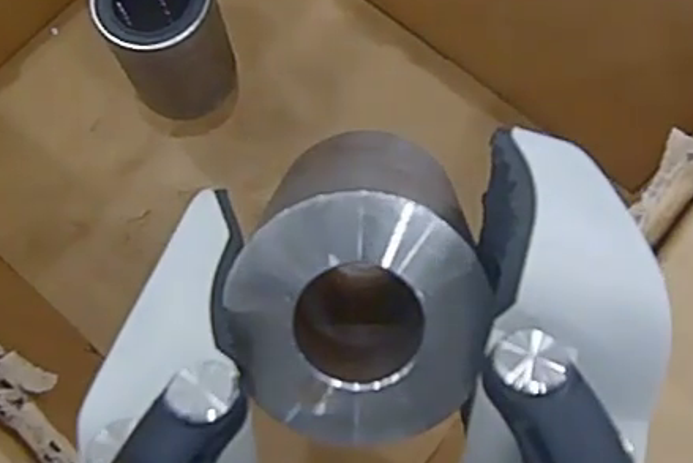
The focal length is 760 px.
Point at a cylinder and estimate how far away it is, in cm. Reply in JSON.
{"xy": [153, 11], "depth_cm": 34.0}
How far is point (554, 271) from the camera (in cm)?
8.9
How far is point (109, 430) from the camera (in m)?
0.085
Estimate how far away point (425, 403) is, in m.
0.103
